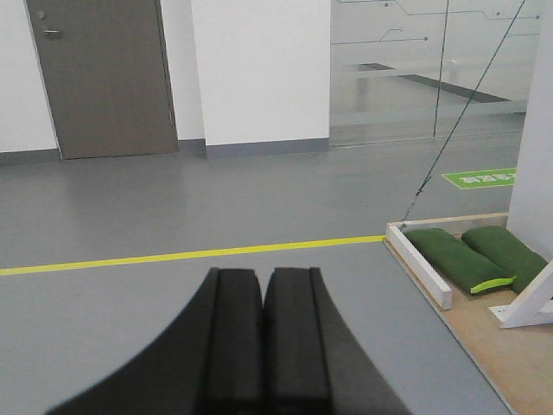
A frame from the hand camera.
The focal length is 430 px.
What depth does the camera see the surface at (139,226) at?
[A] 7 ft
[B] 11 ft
A
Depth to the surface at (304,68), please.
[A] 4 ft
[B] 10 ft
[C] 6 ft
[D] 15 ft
B
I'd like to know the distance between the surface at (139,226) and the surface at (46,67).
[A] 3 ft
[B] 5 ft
B
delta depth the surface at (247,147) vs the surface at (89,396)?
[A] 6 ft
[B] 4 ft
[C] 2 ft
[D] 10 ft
D
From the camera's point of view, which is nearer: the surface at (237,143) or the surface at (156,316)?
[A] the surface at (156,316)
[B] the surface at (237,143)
A
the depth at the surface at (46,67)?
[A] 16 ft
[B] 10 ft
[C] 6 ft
B
